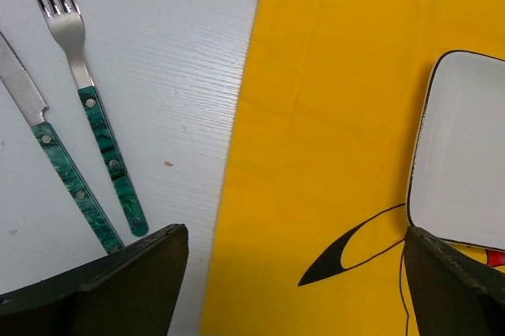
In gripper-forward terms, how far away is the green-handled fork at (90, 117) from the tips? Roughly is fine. 14 cm
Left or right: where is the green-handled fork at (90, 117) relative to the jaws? Left
